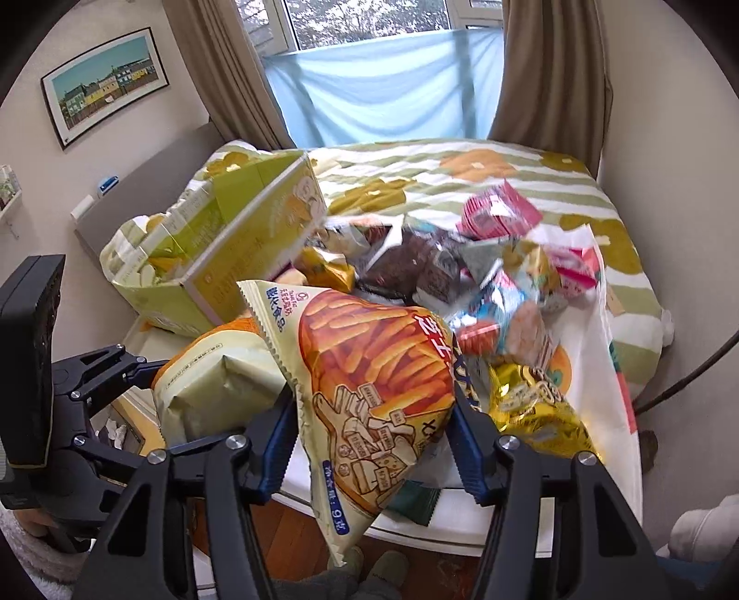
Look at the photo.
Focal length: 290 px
the spot at (369, 491) camera depth - 7.3 centimeters
farthest of the spot at (434, 131) and the spot at (233, 231) - the spot at (434, 131)
farther one between the spot at (137, 255) and the spot at (445, 515) - the spot at (137, 255)
camera depth of the spot at (142, 399) - 29.5 centimeters
depth at the spot at (354, 186) - 96.2 centimeters
